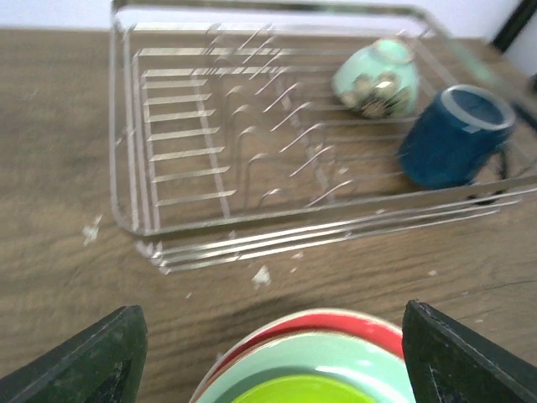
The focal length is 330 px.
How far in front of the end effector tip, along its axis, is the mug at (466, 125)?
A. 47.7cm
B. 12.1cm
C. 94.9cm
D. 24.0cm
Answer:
D
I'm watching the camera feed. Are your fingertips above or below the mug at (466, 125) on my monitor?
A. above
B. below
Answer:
B
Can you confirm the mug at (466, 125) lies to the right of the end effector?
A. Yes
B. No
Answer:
A
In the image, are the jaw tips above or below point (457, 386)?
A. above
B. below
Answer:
A
